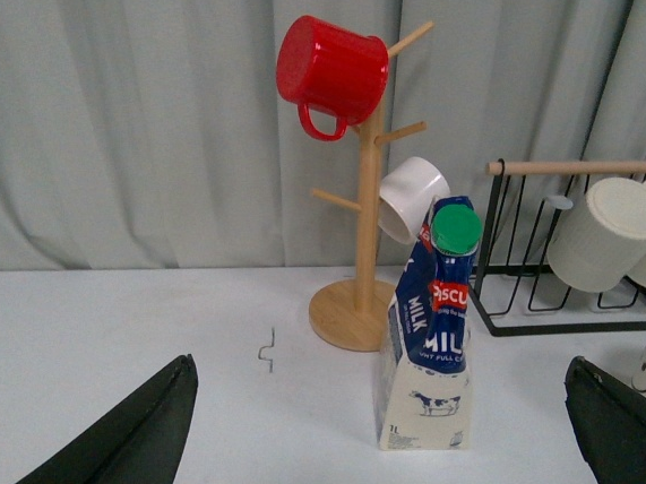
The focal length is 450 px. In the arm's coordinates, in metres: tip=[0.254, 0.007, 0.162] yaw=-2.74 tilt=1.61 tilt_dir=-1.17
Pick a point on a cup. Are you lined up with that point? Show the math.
Cup: at (333, 70)
Where the gripper would land if it went straight down: below the image
Error right in the image ~ -0.009 m
Error up in the image ~ 0.286 m
Image right, in the arm's axes = (cos(yaw), sin(yaw)) = (cos(-2.74), sin(-2.74)) = (-0.920, -0.391)
Image up, in the arm's axes = (-sin(yaw), cos(yaw)) = (0.391, -0.920)
Move = error right * image right + error up * image up = -0.009 * (-0.920, -0.391) + 0.286 * (0.391, -0.920) = (0.120, -0.260) m
New position = tip + move = (0.254, 0.007) + (0.120, -0.260) = (0.374, -0.253) m
Length of the move = sqrt(0.120**2 + (-0.260)**2) = 0.286 m
Lined up (within 0.02 m)? 0.286 >= 0.02, so no
